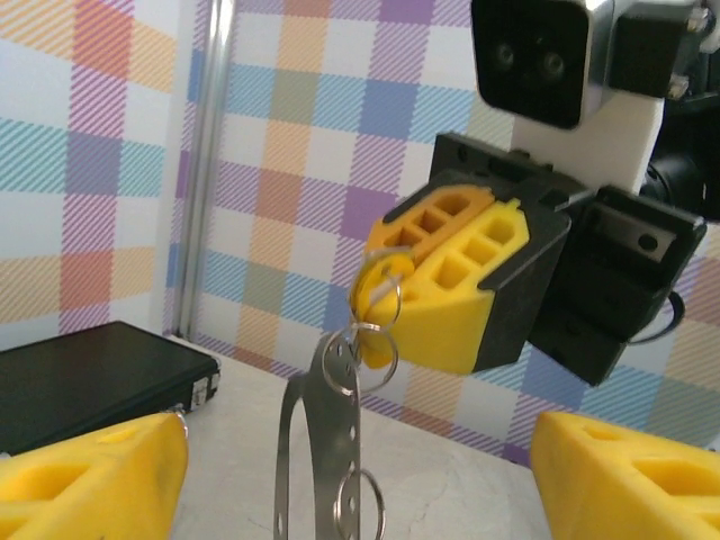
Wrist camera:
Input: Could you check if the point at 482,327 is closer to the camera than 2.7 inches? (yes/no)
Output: No
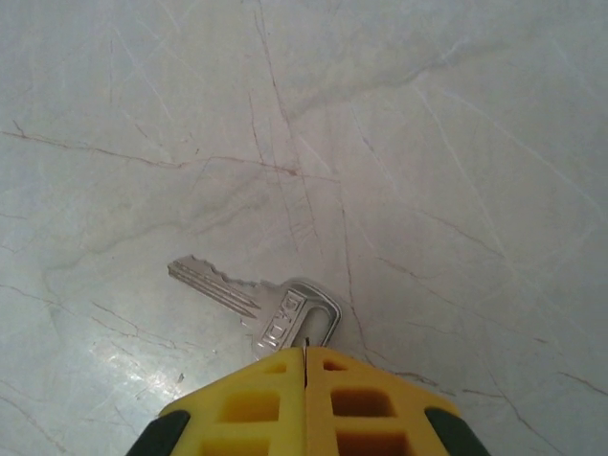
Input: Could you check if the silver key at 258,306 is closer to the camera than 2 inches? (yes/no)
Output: No
